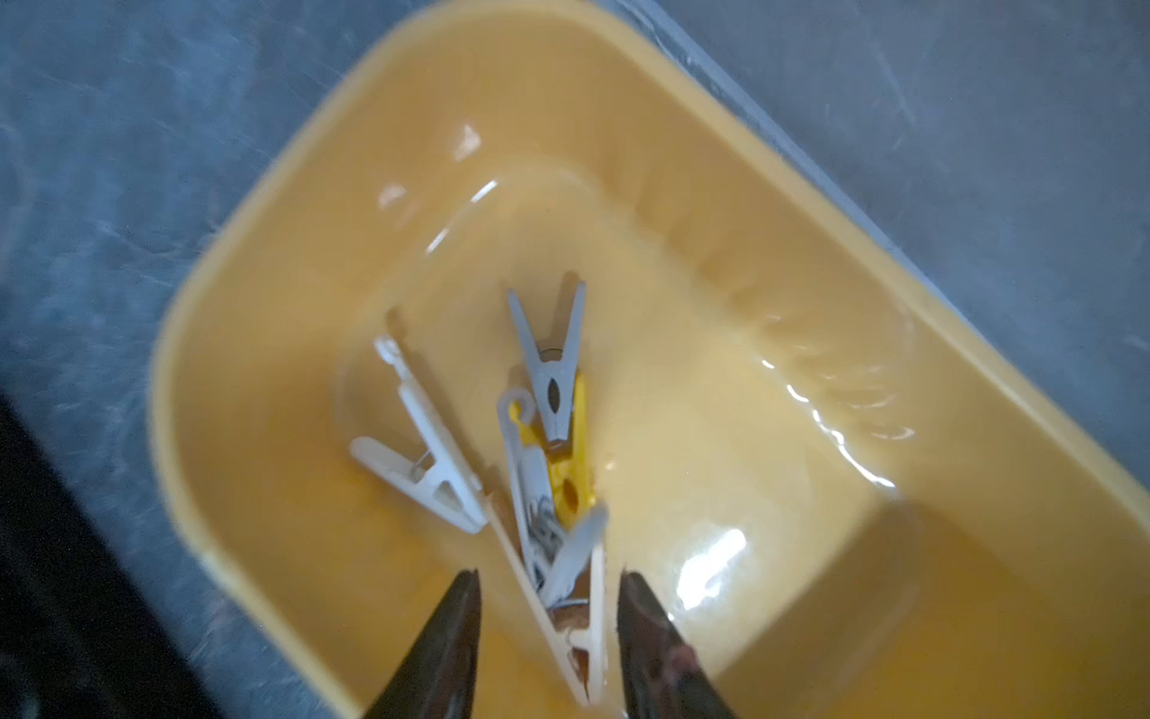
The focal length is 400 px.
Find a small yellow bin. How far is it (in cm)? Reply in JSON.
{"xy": [685, 249], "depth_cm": 14.7}
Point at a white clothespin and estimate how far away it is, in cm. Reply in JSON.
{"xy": [598, 624], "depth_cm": 14.7}
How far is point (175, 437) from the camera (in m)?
0.106
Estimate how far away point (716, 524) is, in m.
0.155
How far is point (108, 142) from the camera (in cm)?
18.2
